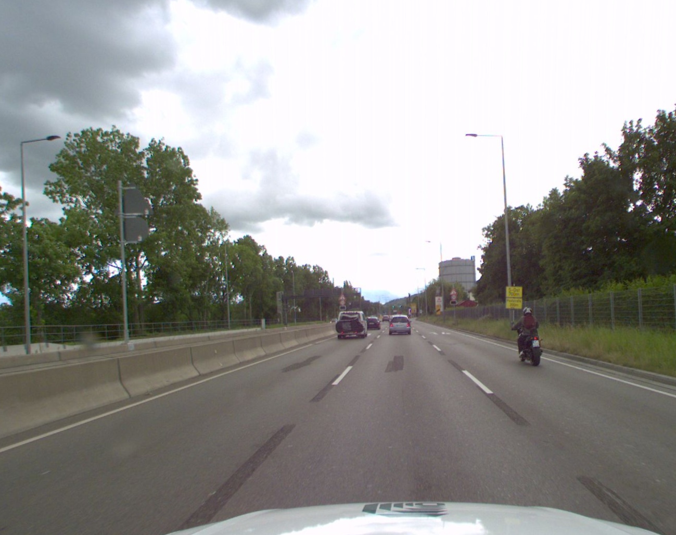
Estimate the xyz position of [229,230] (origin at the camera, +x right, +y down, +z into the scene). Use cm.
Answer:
(-1439, -477, 7259)

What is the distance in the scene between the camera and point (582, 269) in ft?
119

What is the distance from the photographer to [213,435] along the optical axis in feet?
21.6

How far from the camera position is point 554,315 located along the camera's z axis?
27901 millimetres

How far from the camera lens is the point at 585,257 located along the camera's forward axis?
37054 millimetres

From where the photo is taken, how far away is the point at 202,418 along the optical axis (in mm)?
7831

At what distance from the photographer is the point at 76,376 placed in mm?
8972

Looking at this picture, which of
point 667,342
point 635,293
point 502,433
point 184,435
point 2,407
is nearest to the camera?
point 502,433

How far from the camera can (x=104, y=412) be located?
8.71 metres

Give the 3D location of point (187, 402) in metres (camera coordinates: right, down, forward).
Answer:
(-2.67, 2.44, 9.33)

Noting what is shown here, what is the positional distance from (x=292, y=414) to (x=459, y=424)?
2.64 m

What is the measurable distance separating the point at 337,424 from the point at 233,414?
2002mm

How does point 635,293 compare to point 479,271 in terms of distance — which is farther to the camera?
point 479,271

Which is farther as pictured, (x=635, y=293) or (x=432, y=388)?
(x=635, y=293)

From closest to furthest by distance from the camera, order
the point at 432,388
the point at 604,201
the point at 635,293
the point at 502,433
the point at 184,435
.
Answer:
the point at 502,433, the point at 184,435, the point at 432,388, the point at 635,293, the point at 604,201

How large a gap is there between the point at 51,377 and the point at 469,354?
13707 mm

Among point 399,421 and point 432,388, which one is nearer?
point 399,421

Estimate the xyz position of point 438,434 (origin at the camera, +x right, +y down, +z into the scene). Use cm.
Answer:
(128, 208, 610)

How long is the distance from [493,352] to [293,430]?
45.3ft

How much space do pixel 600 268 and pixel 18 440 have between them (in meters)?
36.2

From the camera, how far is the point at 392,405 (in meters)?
8.20

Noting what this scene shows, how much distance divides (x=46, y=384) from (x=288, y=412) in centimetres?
372

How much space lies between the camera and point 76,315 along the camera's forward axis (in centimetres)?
4683
